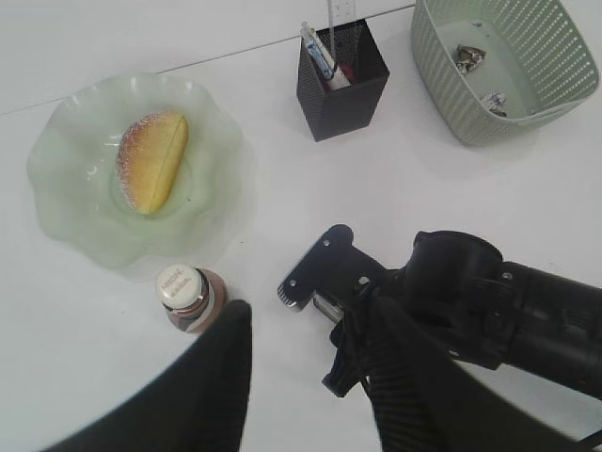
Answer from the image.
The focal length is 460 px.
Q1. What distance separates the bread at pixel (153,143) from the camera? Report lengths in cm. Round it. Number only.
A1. 48

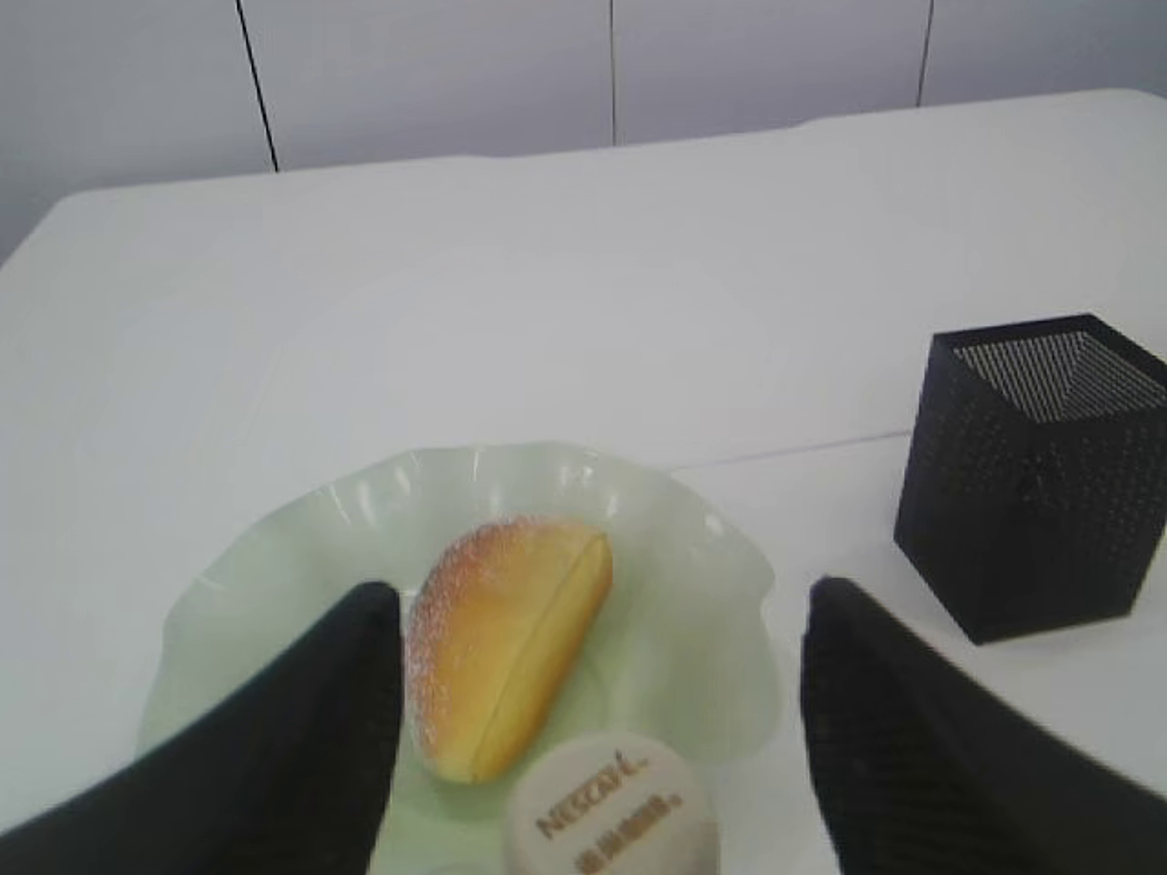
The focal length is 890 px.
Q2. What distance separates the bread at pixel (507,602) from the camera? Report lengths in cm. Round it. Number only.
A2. 31

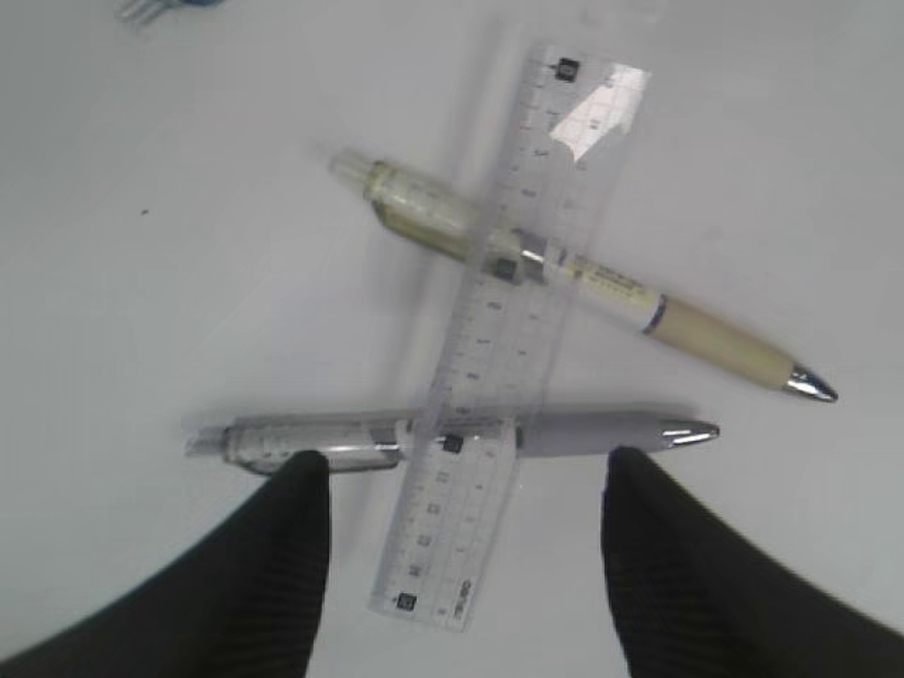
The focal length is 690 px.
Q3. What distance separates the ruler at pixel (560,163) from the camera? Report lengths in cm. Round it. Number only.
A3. 18

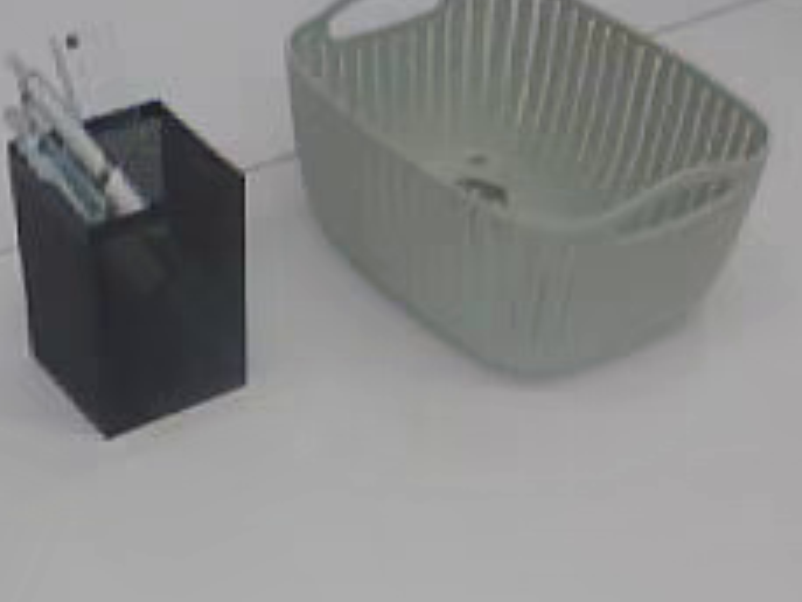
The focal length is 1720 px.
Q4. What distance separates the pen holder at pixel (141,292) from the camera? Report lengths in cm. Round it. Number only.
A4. 69

